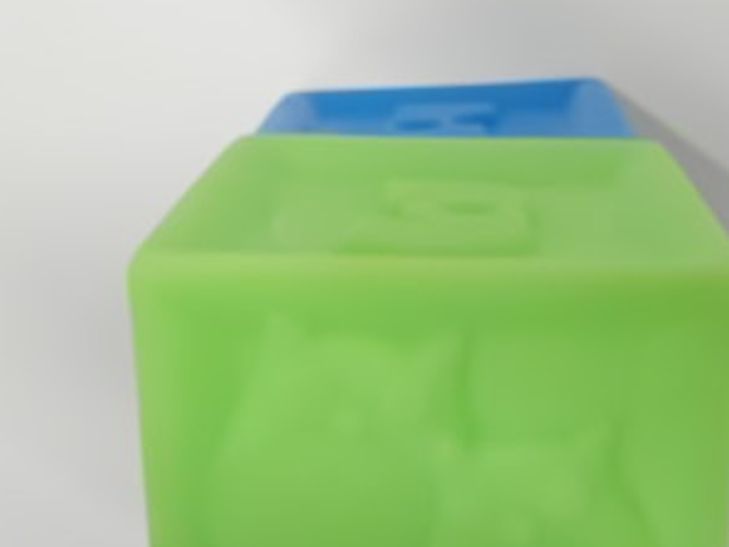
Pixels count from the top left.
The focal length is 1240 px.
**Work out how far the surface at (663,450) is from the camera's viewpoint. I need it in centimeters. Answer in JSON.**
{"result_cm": 11.1}

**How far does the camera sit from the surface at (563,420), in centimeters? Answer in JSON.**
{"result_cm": 11.1}

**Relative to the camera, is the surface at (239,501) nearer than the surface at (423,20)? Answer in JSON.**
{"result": true}

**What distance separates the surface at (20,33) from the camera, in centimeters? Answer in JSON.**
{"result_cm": 21.1}

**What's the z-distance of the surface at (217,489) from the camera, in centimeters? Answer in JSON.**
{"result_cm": 11.4}

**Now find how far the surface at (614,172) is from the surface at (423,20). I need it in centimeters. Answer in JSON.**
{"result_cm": 7.4}

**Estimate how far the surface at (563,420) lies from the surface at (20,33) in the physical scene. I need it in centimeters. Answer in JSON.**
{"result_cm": 13.5}

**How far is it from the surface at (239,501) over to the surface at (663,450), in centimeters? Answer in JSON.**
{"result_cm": 3.9}

